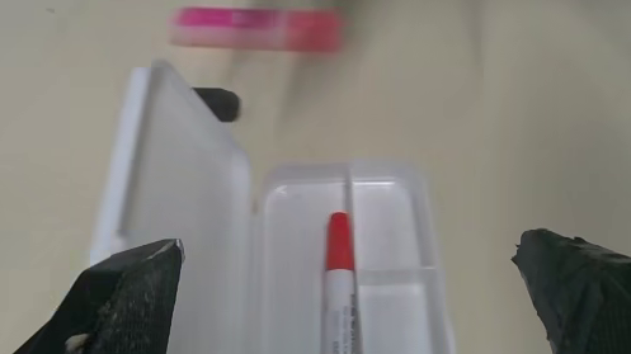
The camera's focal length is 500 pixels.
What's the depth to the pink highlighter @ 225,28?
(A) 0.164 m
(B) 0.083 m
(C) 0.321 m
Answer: C
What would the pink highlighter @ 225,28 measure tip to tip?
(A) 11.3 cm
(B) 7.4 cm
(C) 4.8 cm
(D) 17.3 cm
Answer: A
